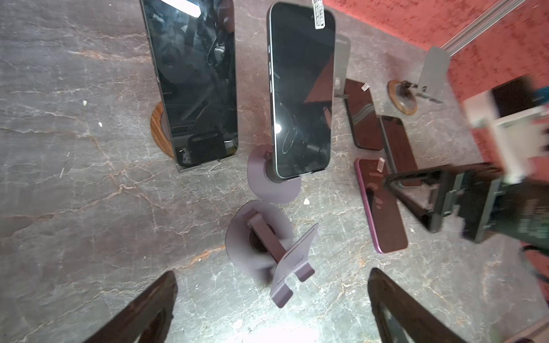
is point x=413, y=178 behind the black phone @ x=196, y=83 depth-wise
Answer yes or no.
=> Yes.
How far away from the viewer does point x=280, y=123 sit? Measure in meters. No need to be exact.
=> Around 0.19 m.
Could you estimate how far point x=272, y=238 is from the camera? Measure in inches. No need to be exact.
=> Close to 9 in.
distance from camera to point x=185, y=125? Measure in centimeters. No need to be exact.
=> Depth: 19 cm.
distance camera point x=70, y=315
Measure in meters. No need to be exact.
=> Around 0.16 m.
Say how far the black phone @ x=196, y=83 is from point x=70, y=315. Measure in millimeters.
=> Close to 213 mm.
